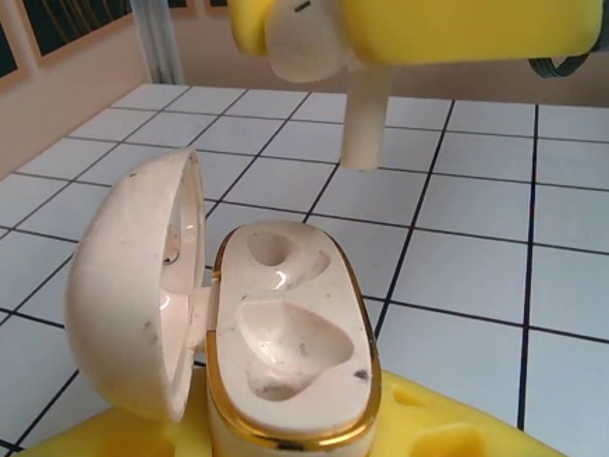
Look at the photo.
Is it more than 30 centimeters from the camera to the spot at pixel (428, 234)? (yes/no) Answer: Yes.
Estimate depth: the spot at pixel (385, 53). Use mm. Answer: Looks like 72 millimeters.
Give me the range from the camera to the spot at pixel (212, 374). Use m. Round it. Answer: The depth is 0.07 meters.
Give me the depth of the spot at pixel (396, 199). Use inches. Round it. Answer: The spot at pixel (396, 199) sits about 22 inches away.
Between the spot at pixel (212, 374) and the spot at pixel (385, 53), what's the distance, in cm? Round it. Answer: approx 5 centimeters
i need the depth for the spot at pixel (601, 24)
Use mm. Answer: Somewhere near 78 millimeters.
